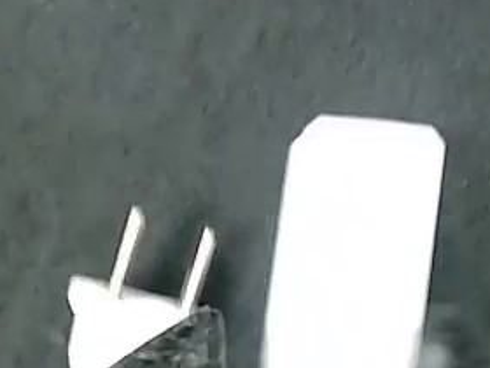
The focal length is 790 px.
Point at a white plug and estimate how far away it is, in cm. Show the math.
Position in the image: (359, 204)
Edge pixels: (267, 299), (422, 319)
Size in pixels = sqrt((422 - 267)^2 + (319 - 299)^2) = 156 px
Real size: about 2.5 cm
Depth = focal length * real size / size in pixels = 790 * 2.5 / 156 = 12.7 cm
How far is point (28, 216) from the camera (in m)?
0.149
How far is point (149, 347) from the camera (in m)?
0.121
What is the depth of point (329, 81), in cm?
15.1
